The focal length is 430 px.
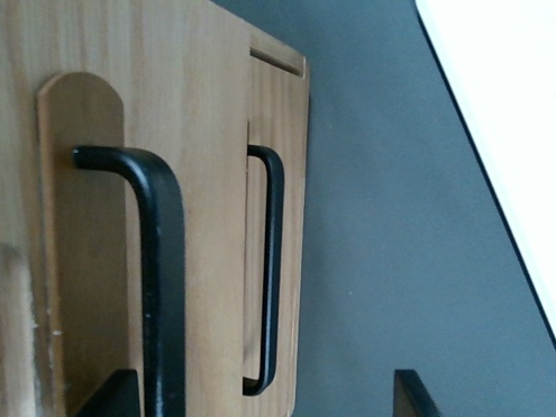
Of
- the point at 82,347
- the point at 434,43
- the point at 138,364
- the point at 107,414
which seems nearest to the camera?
the point at 107,414

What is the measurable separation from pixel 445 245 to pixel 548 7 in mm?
186

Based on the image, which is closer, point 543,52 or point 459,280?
point 543,52

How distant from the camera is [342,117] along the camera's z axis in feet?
1.246

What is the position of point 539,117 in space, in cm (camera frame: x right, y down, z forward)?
(19.1, -6.6, 31.2)

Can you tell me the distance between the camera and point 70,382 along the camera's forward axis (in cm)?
14.2

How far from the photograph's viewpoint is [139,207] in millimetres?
131

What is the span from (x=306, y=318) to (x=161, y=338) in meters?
0.303

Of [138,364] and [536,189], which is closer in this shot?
[138,364]

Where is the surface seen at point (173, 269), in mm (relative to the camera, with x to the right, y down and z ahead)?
(-32, 19, 132)

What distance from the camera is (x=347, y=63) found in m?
0.372

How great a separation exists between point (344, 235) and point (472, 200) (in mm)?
111

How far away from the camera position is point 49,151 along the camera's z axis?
0.454ft

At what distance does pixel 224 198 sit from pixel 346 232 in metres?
0.180

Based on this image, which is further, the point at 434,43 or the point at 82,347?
the point at 434,43

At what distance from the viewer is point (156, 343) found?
0.418 feet

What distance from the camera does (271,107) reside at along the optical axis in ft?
1.060

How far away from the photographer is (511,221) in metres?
0.324

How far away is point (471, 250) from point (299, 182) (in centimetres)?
15.5

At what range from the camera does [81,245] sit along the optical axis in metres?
0.148

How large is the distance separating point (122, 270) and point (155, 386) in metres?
0.052

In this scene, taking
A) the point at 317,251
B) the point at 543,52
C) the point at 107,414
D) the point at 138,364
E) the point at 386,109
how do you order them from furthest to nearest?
the point at 317,251 > the point at 386,109 > the point at 543,52 > the point at 138,364 > the point at 107,414

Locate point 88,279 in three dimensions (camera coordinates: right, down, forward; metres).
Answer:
(-0.066, 0.025, 0.150)
